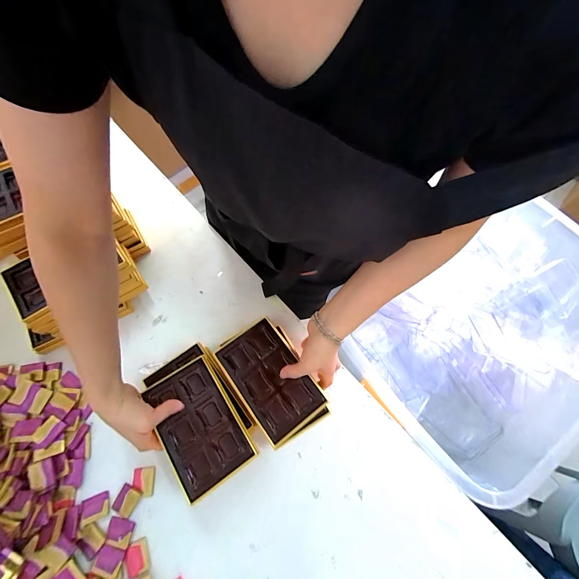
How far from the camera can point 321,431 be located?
482 mm

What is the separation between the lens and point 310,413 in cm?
40.9

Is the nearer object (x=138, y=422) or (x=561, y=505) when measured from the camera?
(x=138, y=422)

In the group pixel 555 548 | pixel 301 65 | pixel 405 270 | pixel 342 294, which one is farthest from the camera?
pixel 555 548

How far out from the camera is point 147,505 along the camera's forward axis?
1.440 ft

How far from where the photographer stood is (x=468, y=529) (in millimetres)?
441

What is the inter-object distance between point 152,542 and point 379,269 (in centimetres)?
52.9

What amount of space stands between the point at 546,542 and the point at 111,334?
1.169 meters

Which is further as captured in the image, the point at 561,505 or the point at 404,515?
the point at 561,505

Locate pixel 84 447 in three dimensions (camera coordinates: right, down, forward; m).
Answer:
(-0.339, 0.262, 0.459)

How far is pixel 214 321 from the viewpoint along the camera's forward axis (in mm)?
543

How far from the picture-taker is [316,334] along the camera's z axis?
387mm

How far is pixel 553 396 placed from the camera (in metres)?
0.681

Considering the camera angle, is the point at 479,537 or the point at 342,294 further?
the point at 479,537

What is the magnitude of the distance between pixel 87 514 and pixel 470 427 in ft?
2.866

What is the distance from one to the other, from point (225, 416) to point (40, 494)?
0.304 meters

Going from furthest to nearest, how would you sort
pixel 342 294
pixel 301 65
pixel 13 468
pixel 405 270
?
pixel 13 468
pixel 342 294
pixel 405 270
pixel 301 65

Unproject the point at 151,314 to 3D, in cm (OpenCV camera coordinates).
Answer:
(-27.3, 4.9, 54.8)

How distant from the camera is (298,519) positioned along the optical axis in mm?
434

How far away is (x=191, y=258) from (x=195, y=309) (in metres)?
0.117

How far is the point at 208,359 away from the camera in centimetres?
43.6

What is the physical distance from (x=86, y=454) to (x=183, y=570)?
234 mm

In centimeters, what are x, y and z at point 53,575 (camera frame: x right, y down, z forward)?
(-32.8, 39.8, 38.5)
